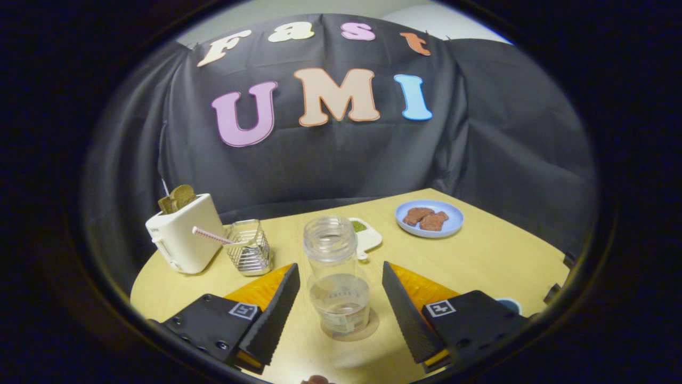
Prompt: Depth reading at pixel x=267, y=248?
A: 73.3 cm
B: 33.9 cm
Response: B: 33.9 cm

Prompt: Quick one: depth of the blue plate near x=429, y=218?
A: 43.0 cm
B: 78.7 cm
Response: A: 43.0 cm

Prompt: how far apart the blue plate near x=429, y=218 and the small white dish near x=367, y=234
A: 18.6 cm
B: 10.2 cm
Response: A: 18.6 cm

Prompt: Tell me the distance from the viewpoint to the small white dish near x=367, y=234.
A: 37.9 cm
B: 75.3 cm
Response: A: 37.9 cm

